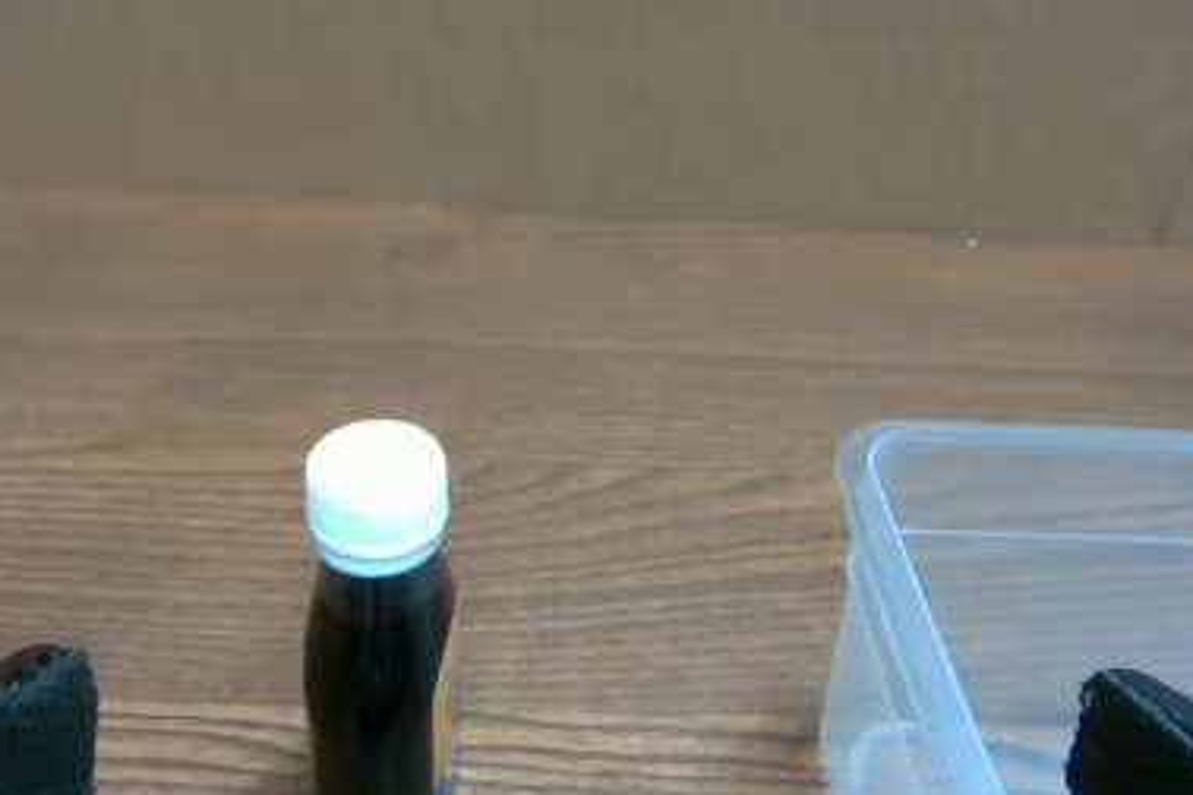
Teleop here, how wide is the round white cap at <377, 481> so I can set the jaws (inches)? Tell me briefly.
The round white cap at <377, 481>: about 1.1 in.
In this picture, how far from the camera is the round white cap at <377, 481> (inches)? Tell me briefly.
I'd say 8.3 in.
